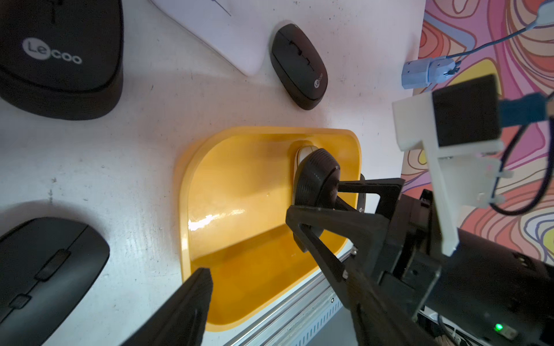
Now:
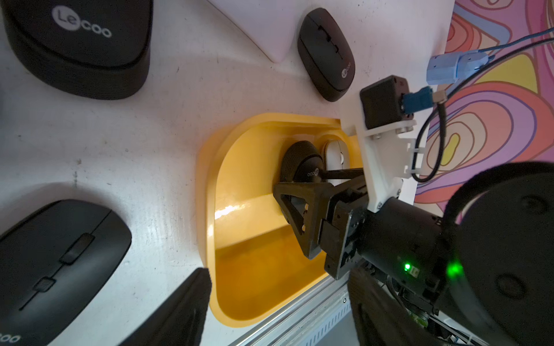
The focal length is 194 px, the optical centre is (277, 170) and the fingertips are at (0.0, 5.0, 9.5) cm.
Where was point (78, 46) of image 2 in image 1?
[49, 73]
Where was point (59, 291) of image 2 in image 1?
[35, 307]
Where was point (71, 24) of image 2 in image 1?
[41, 54]
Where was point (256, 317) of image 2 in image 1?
[238, 320]
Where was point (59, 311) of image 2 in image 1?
[36, 326]
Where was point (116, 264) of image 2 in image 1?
[94, 278]
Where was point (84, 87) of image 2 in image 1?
[57, 110]
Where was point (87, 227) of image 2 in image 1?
[63, 243]
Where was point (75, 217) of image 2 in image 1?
[50, 234]
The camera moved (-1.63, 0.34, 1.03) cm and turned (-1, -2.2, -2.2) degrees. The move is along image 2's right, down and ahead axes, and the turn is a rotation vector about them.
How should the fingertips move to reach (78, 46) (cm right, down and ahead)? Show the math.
In image 1: (49, 73)
Lens distortion: small
With the camera's turn undone = (49, 73) rotated by (1, 2.2, 2.2) degrees = (68, 65)
Disparity in y = 65 - 46 = 19 px
Pixels from centre = 65 - 170 = -105 px
Depth = (focal length * move down - pixels from centre * move ahead) / disparity = (194 * 0.34 - (-105) * 1.03) / 19 = (65.96 - (-108.15)) / 19 = 174.11 / 19 = 9.2 cm
Right of the camera ≈ -9.5 cm
Down from the camera ≈ -5.5 cm
From the fingertips = (right, down, depth) - fingertips = (-9.5, -5.5, 9.2) - (0.0, 5.0, 9.5) = (-9.5, -10.5, -0.3) cm
Between the fingers? no
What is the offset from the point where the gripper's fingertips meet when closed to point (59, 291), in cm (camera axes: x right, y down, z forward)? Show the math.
In image 1: (35, 307)
Lens distortion: small
With the camera's turn undone = (35, 307) rotated by (1, 2.2, 2.2) degrees = (51, 287)
Disparity in x = 51 - 59 = -8 px, too small to triangulate
Depth ≈ 11.1 cm
Right of the camera ≈ -12.5 cm
Down from the camera ≈ 6.5 cm
From the fingertips = (right, down, depth) - fingertips = (-12.5, 6.5, 11.1) - (0.0, 5.0, 9.5) = (-12.5, 1.5, 1.6) cm
Between the fingers? no
